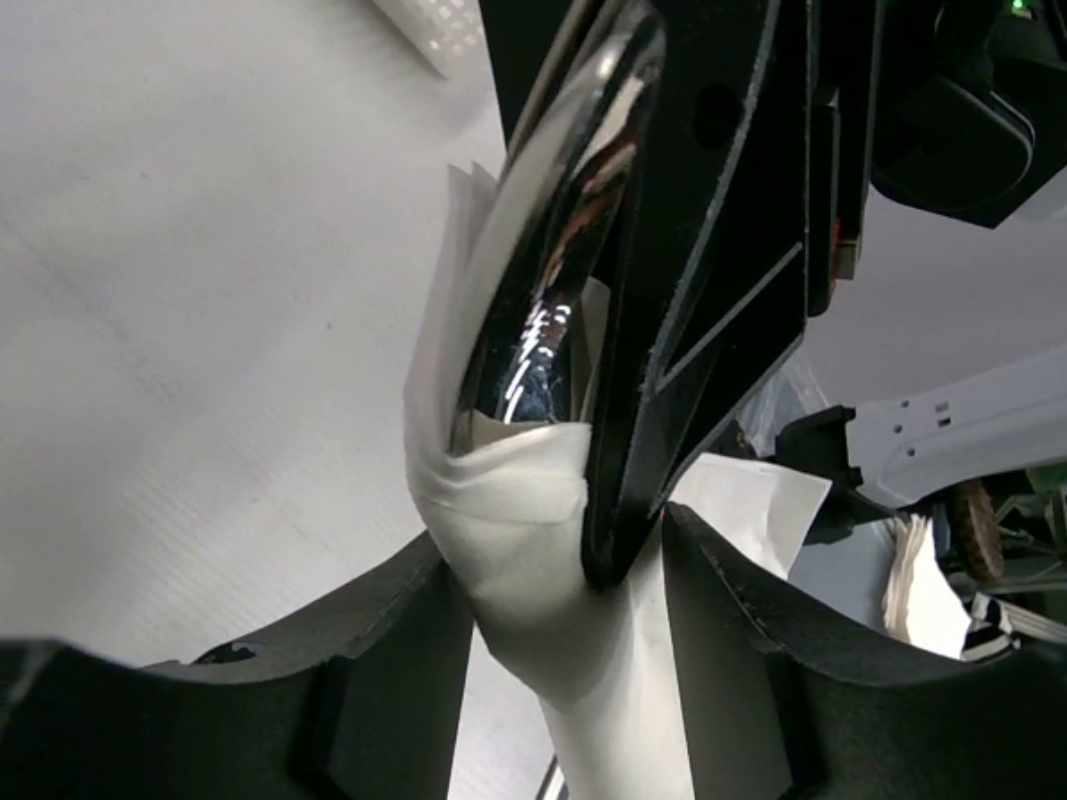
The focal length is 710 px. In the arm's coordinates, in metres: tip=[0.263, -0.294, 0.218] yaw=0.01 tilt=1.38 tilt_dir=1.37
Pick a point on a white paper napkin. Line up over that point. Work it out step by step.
White paper napkin: pixel (539, 591)
Spot straight below the gripper: (572, 519)
Error right in the picture ~ -0.016 m
Error up in the picture ~ -0.018 m
Picture right, in the arm's axes = (cos(yaw), sin(yaw)) = (cos(0.01), sin(0.01)) = (1.000, 0.010)
Picture up, in the arm's axes = (-sin(yaw), cos(yaw)) = (-0.010, 1.000)
Move = error right * picture right + error up * picture up = -0.016 * (1.000, 0.010) + (-0.018) * (-0.010, 1.000) = (-0.016, -0.018) m
Goal = tip + move = (0.263, -0.294) + (-0.016, -0.018) = (0.247, -0.312) m
Distance to move = sqrt((-0.016)**2 + (-0.018)**2) = 0.024 m
Lined up already (within 0.02 m)? 0.024 >= 0.02, so no
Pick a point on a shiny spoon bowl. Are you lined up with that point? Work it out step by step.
Shiny spoon bowl: pixel (546, 267)
Spot straight below the gripper: (572, 519)
Error right in the picture ~ -0.038 m
Error up in the picture ~ 0.028 m
Picture right, in the arm's axes = (cos(yaw), sin(yaw)) = (cos(0.01), sin(0.01)) = (1.000, 0.010)
Picture up, in the arm's axes = (-sin(yaw), cos(yaw)) = (-0.010, 1.000)
Move = error right * picture right + error up * picture up = -0.038 * (1.000, 0.010) + 0.028 * (-0.010, 1.000) = (-0.038, 0.028) m
Goal = tip + move = (0.263, -0.294) + (-0.038, 0.028) = (0.225, -0.266) m
Distance to move = sqrt((-0.038)**2 + 0.028**2) = 0.047 m
Lined up (within 0.02 m)? 0.047 >= 0.02, so no
